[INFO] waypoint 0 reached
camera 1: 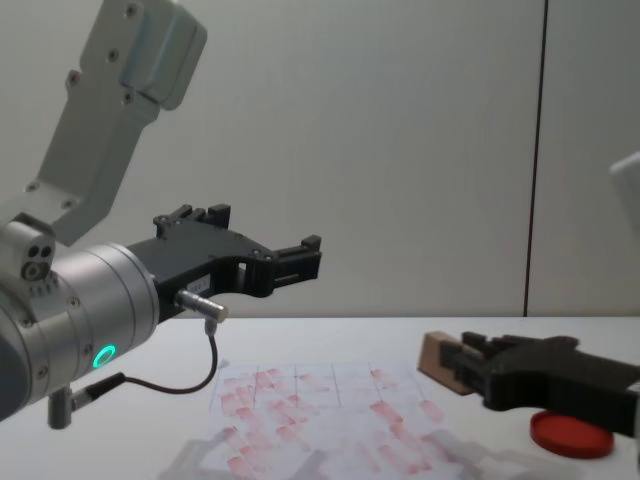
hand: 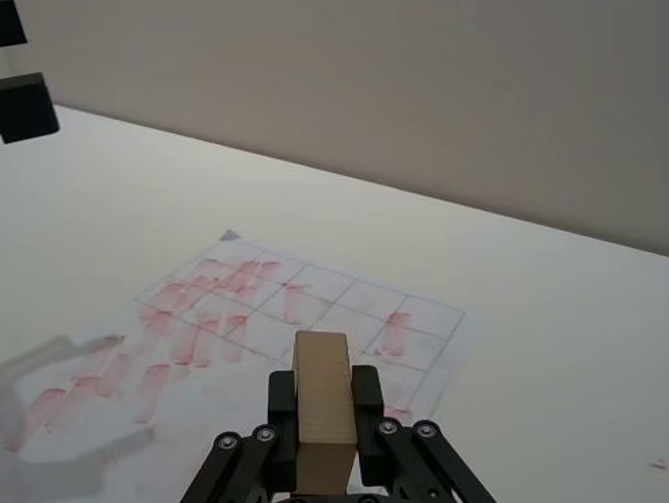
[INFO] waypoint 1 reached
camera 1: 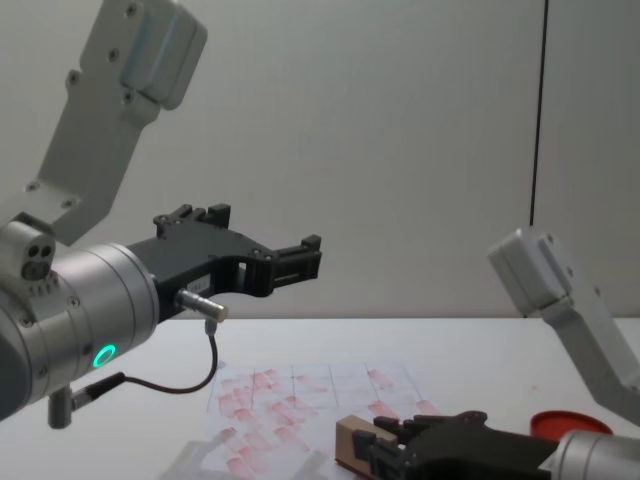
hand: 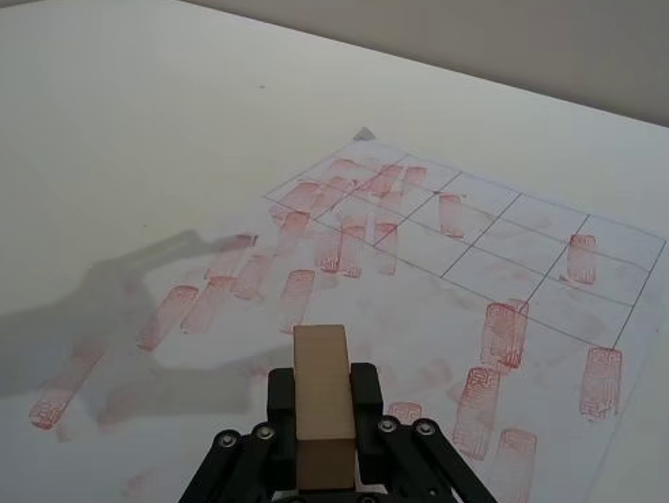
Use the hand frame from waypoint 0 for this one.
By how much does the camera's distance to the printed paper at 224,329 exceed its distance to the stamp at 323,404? 16.8 centimetres
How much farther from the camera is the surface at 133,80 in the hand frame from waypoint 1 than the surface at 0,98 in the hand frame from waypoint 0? 29.2 centimetres
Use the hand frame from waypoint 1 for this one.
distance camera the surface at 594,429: 19.9 centimetres
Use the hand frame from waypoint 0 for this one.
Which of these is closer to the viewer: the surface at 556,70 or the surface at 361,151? the surface at 556,70
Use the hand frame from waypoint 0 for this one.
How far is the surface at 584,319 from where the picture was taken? 33.8 centimetres
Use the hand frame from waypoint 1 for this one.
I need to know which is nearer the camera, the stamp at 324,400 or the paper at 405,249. the stamp
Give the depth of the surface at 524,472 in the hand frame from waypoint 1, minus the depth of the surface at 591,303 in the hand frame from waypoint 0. -16.7 centimetres
